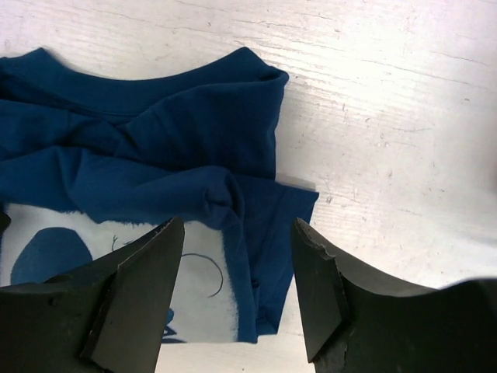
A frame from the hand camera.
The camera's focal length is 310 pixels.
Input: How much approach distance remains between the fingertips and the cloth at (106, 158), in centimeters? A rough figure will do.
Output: 7 centimeters.
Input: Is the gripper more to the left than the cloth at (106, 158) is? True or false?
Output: False.
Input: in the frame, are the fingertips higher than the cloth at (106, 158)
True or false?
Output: False.
